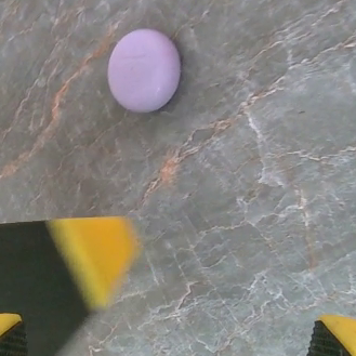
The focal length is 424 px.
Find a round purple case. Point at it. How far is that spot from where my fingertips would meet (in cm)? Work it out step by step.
Where the fingertips would meet: pixel (168, 334), depth ≈ 9.3 cm
Round purple case: pixel (144, 70), depth ≈ 24.6 cm
Ahead = object depth - fingertip depth = 24.6 - 9.3 = 15.3 cm
Right of the fingertips ≈ -1.3 cm
Down from the fingertips ≈ -9.6 cm
Distance = √(ahead² + right² + down²) = √(15.3² + (-1.3)² + (-9.6)²) = 18.1 cm
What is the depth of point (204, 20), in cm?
24.5
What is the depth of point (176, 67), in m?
0.25
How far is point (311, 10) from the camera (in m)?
0.21
